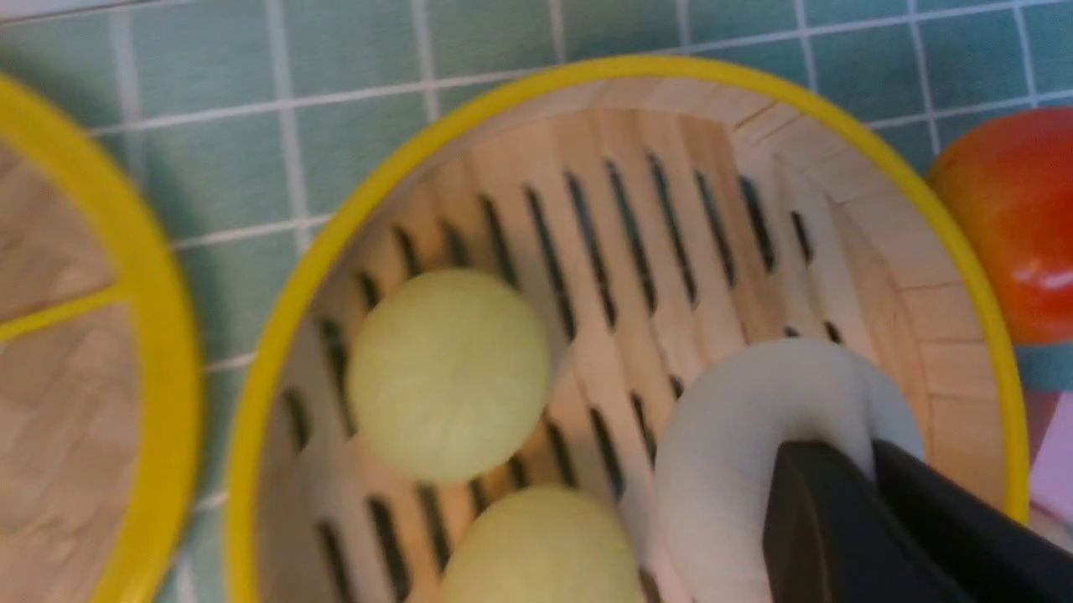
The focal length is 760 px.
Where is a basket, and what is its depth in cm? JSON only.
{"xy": [702, 220], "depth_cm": 24.0}
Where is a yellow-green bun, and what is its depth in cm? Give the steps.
Position in the image: (448, 371)
Edges: (356, 421), (542, 328)
Span in the image = √((542 - 356)² + (421 - 328)²) = 208 px
True span ≈ 5.6 cm
Distance = focal length × true span / span in the image = 760 × 5.6 / 208 = 20.5 cm
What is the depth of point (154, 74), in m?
0.242
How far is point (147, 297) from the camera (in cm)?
22.0
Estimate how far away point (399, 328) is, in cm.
19.2
